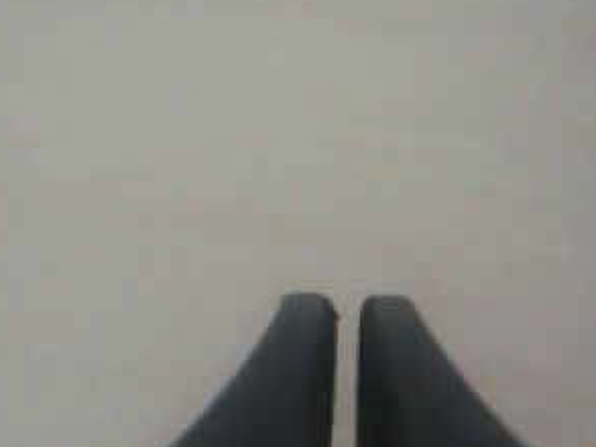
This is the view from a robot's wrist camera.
- camera to the beige table at (125,143) distance pls
Use centimeters. Format: JSON
- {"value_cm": 47.6}
- Assess if the spot at (186,395) is at a larger distance from the camera than the spot at (283,157). Format: JSON
- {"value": false}
- Say the depth of the spot at (411,181). Use centimeters. Format: JSON
- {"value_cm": 45.4}
- What's the depth of the spot at (151,279) in this frame, in centimeters? Format: JSON
- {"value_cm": 40.0}
- camera to the spot at (51,378) distance pls
Use centimeters. Format: JSON
- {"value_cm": 36.0}
- What distance separates the spot at (477,149) from the camera, in centimeters? Format: JSON
- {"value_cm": 47.7}
- How far from the camera would you say the spot at (440,149) is, in centimeters? Format: JSON
- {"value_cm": 47.6}
- How much distance lies between the beige table at (125,143) and the spot at (151,279), point to point, in centimeters? Format: JSON
- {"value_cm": 9.9}
